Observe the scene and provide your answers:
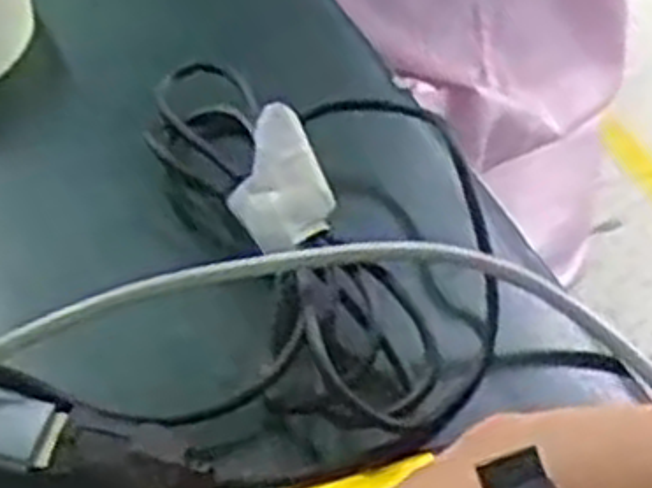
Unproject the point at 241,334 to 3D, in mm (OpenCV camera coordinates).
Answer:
(-17, 18, 255)

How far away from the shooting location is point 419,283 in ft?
0.874

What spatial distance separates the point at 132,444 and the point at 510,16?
0.572 metres

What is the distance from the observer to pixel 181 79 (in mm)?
308

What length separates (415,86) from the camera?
2.272 ft

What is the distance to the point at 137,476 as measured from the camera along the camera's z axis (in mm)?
220

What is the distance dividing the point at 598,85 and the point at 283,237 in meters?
0.593

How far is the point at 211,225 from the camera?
0.282 metres

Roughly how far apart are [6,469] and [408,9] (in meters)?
0.530

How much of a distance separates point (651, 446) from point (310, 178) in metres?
0.128

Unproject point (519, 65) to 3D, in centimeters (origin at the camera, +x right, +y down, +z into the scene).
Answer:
(11.1, -10.2, 76.2)

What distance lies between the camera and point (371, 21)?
0.705 metres

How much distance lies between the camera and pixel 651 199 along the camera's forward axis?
1.491 m

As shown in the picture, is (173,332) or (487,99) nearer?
(173,332)

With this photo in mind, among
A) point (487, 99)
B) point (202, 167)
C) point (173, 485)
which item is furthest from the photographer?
point (487, 99)

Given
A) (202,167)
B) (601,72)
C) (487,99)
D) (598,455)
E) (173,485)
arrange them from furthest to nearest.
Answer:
1. (601,72)
2. (487,99)
3. (202,167)
4. (173,485)
5. (598,455)

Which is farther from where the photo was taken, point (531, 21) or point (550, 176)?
point (550, 176)

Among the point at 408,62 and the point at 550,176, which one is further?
the point at 550,176

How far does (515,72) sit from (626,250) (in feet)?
2.380

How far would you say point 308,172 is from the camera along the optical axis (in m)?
0.263

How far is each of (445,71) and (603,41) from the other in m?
0.125

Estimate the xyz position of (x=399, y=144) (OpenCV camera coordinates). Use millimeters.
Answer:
(17, -23, 299)

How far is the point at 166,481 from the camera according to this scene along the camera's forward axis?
0.220 meters
